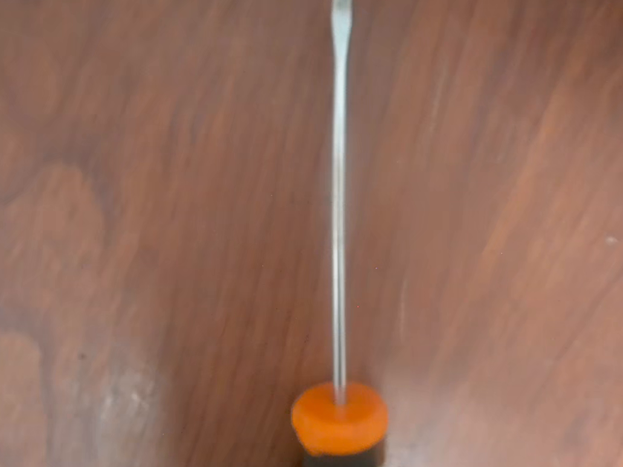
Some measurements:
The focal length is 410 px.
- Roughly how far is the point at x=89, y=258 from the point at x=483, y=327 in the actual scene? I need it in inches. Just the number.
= 3.5
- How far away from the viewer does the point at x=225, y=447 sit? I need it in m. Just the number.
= 0.095
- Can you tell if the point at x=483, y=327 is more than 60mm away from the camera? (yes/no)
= yes
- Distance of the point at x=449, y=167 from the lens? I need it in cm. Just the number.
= 8.9
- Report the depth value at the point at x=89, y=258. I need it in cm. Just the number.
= 8.5
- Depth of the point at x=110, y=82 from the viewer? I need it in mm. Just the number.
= 80
